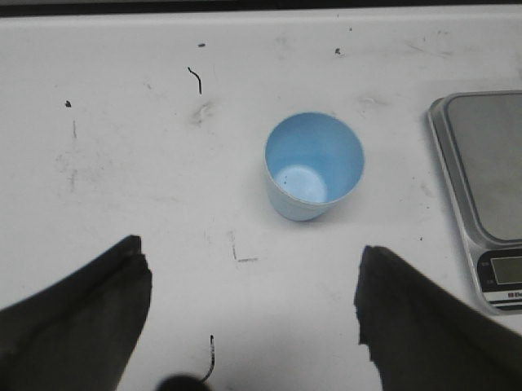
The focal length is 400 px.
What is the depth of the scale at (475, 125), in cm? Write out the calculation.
Physical size: about 17.5 cm
Edge pixels: (475, 93), (475, 284)
Size in the image = 284 - 93 = 191 px
Distance from the camera = focal length * physical size / size in the image = 400 * 17.5 / 191 = 36.6 cm
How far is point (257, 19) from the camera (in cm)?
44.6
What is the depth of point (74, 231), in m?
0.34
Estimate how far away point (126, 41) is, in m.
0.42
